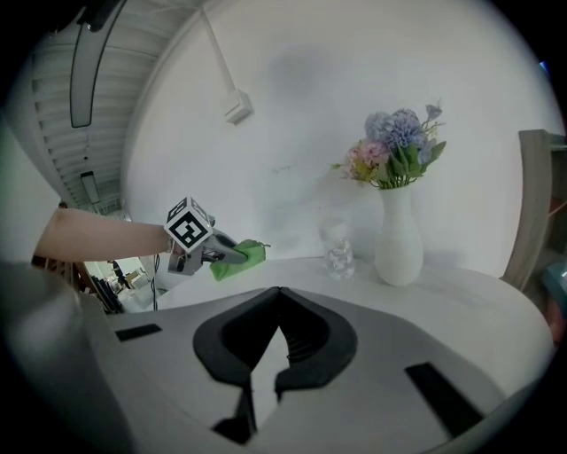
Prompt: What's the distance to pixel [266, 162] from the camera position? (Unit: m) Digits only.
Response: 0.410

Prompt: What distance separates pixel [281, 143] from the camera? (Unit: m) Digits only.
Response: 0.369

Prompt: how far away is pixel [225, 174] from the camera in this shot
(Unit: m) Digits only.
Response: 0.491

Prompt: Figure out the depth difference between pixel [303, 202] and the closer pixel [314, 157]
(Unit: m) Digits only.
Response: 0.060

